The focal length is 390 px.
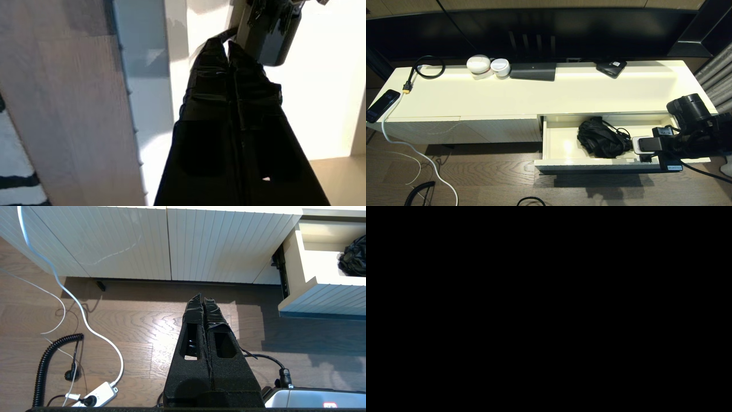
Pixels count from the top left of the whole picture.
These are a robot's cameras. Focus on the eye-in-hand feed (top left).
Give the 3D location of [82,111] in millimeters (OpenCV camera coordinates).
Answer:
(-174, 13, 678)

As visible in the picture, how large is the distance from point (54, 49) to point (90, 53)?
0.05 m

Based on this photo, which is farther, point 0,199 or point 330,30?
point 0,199

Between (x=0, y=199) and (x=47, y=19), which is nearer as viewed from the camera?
(x=47, y=19)

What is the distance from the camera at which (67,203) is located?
2.649ft

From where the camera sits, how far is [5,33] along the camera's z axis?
1.894ft

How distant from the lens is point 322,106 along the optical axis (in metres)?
0.34

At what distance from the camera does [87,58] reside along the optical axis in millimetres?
620

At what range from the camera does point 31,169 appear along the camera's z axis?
2.430ft

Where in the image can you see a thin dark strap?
(231, 33)

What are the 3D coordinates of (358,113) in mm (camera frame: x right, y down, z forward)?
(158, 9, 348)

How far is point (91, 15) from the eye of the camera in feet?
1.90

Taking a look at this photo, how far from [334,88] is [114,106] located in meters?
0.43

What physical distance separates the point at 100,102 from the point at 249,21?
0.46 meters

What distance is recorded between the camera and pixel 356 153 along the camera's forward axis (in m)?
0.38

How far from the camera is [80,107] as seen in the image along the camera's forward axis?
674 millimetres

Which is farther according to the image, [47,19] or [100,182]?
[100,182]
